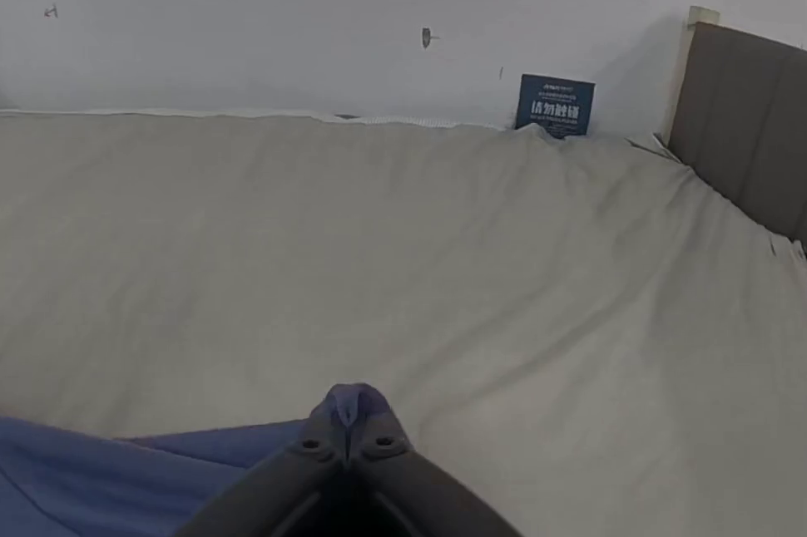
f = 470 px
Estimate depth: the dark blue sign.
1011 mm
